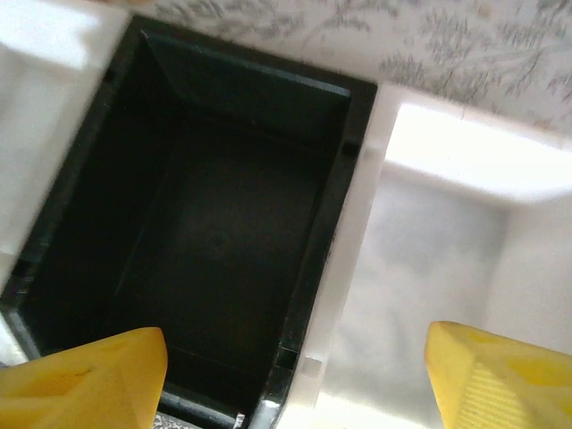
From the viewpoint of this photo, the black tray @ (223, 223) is 0.220 m away.
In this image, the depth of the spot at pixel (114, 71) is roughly 0.155 m.
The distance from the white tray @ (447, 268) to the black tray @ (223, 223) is 0.142 m.
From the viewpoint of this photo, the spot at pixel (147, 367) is 0.085 m away.
